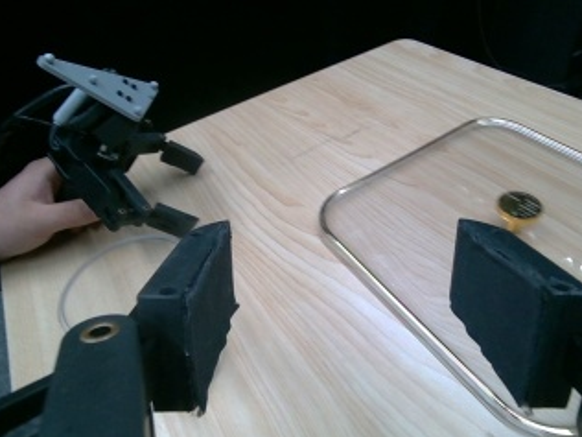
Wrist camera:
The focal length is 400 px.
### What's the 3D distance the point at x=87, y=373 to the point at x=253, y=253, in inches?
11.2 in

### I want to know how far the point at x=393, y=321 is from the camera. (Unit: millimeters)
276 mm

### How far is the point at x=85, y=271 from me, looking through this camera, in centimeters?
35.5 cm

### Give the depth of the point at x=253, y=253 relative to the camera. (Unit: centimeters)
34.2 cm

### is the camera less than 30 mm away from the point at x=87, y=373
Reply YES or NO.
NO

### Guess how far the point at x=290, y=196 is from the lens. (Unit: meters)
0.389 m

